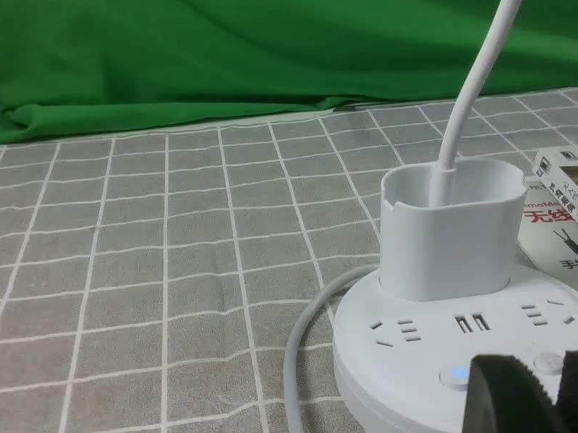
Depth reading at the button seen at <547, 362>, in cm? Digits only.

28.7

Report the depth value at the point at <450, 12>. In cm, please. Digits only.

62.4

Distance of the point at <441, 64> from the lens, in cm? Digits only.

64.0

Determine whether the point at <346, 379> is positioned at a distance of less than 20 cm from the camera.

nope

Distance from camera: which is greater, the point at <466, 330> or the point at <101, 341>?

point at <101, 341>

